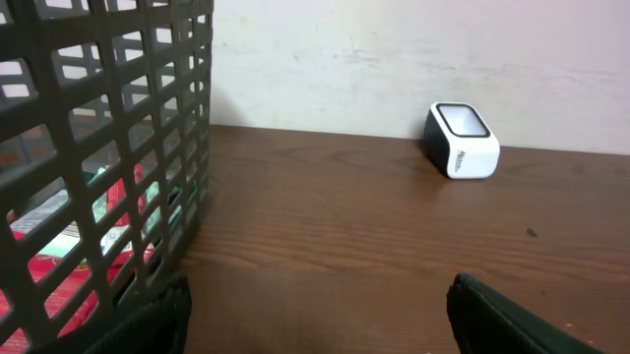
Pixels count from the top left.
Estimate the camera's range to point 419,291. ~0.308 m
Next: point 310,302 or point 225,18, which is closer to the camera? point 310,302
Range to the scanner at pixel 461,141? ~0.482 m
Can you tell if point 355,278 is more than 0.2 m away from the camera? yes
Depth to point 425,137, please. ~0.578 m
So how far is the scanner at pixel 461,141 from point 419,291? ~0.268 m
